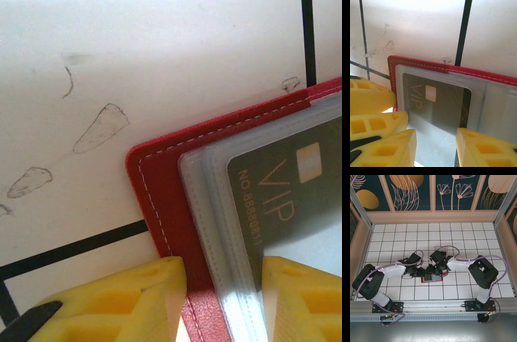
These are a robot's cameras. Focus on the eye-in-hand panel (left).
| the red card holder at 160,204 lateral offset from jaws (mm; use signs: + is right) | -17 |
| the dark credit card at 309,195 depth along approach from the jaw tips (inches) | 0.4 |
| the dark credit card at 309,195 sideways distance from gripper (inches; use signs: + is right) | 1.1 |
